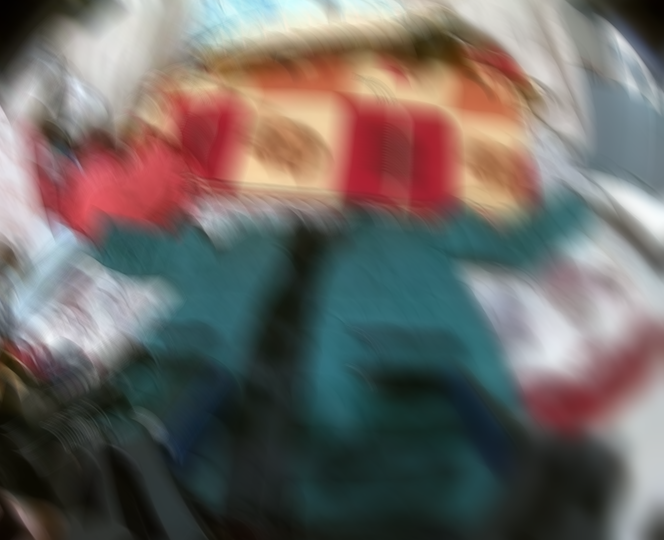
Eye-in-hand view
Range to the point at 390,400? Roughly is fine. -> 0.20 m
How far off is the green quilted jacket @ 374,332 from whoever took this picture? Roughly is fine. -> 0.26 m
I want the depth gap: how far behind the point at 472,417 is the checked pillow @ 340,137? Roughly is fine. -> 0.44 m
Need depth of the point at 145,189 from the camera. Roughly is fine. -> 0.50 m
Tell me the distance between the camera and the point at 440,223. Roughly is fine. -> 0.39 m
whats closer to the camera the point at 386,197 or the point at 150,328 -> the point at 150,328
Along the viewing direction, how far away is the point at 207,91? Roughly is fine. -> 0.49 m
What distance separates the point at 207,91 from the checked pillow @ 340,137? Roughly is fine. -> 0.43 m
